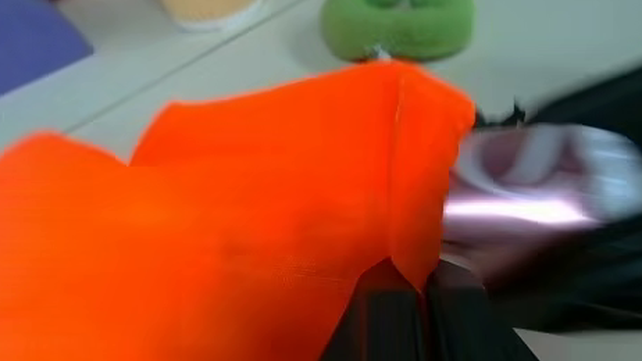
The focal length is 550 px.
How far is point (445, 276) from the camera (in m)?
0.087
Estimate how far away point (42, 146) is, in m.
0.204
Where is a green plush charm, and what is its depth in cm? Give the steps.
Location: (405, 10)
Edges: (321, 11), (474, 11)
Size in pixels = 474 - 321 = 153 px
True size ≈ 7.1 cm
Depth = focal length · true size / size in pixels = 550 · 7.1 / 153 = 25.5 cm
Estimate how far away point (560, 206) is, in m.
0.094
